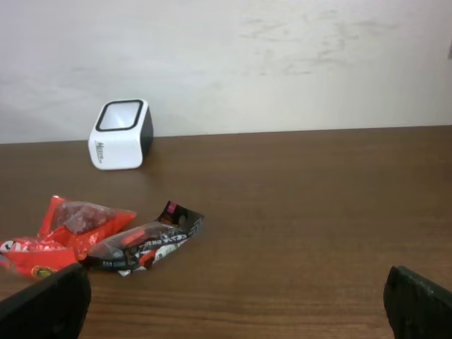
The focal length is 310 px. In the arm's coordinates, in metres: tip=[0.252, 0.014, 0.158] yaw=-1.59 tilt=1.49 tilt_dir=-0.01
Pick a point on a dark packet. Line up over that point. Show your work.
Dark packet: pixel (126, 253)
Going straight down, the gripper lands: below the picture
Offset right in the picture ≈ -0.124 m
Offset up in the picture ≈ 0.161 m
Picture right, in the arm's axes = (cos(yaw), sin(yaw)) = (cos(-1.59), sin(-1.59)) = (-0.019, -1.000)
Picture up, in the arm's axes = (-sin(yaw), cos(yaw)) = (1.000, -0.019)
Move = offset right × picture right + offset up × picture up = -0.124 × (-0.019, -1.000) + 0.161 × (1.000, -0.019) = (0.163, 0.121) m
New position = tip + move = (0.252, 0.014) + (0.163, 0.121) = (0.415, 0.135) m
Length of the move = √(0.163² + 0.121²) = 0.203 m
Lined up before moving (within 0.02 m)? 0.203 ≥ 0.02, so no
